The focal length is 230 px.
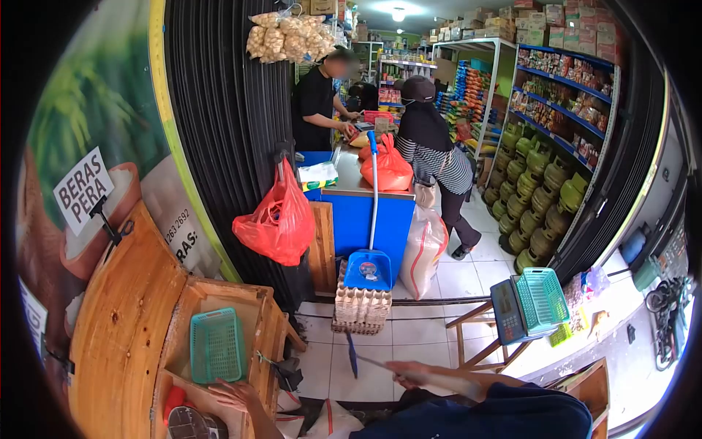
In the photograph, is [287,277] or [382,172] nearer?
[382,172]

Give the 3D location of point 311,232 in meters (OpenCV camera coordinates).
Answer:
(-0.213, 0.022, 0.979)

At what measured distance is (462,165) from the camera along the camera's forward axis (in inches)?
51.99

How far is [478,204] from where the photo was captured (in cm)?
245.7

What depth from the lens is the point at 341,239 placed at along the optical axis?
1311 mm

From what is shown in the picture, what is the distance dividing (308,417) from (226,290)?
1.003 meters

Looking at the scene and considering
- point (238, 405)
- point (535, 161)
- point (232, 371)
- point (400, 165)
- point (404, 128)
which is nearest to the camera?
point (238, 405)

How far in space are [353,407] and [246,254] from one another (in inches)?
44.20

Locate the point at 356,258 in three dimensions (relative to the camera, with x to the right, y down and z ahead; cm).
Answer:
(-1.8, 17.6, 129.4)

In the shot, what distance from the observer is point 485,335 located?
1.290 metres

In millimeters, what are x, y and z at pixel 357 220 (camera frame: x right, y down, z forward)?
(-12, -38, 1210)

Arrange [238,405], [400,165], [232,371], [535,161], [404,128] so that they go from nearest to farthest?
[238,405] < [232,371] < [400,165] < [404,128] < [535,161]

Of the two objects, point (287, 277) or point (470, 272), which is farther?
point (470, 272)

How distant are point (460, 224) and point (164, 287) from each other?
1.920 meters

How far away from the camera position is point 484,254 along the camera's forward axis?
6.129ft

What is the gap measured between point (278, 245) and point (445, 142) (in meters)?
1.056

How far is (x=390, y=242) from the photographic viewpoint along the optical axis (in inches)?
49.09

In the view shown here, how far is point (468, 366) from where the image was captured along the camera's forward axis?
1.010m

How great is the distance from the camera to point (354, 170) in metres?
1.230

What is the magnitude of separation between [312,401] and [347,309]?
666 millimetres

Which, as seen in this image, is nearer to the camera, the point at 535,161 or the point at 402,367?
the point at 402,367

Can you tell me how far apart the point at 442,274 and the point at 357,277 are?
0.894 meters

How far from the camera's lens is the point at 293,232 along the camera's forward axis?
2.847 ft
